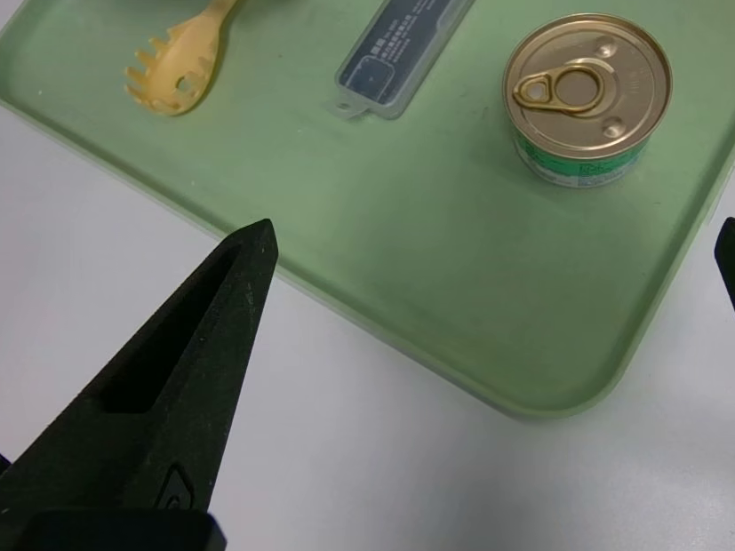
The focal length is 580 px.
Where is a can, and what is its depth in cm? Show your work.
Location: (587, 77)
Opposite edges: (535, 172), (626, 21)
Apparent span = √((626 − 535)² + (172 − 21)²) = 176 px
Physical span ≈ 7.1 cm
Depth = focal length × physical span / apparent span = 580 × 7.1 / 176 = 23.4 cm
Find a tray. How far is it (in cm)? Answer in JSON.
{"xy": [500, 270], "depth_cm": 25.4}
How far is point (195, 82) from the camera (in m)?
0.297
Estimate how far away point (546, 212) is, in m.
0.257
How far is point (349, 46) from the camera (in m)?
0.296
